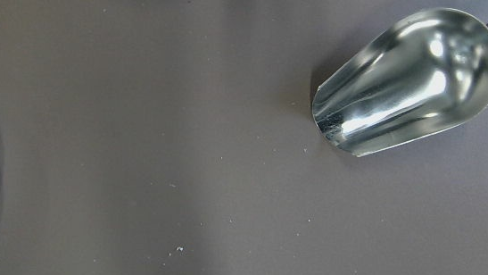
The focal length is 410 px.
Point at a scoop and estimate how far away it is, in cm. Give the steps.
Location: (420, 79)
Opposite edges: (388, 29), (426, 136)
Span in the image = √((426 − 388)² + (136 − 29)²) = 114 px
True span ≈ 9.5 cm
Depth = focal length × true span ÷ span in the image = 410 × 9.5 ÷ 114 = 34.2 cm
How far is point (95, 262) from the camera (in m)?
0.38
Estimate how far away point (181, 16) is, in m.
0.38
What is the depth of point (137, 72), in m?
0.38
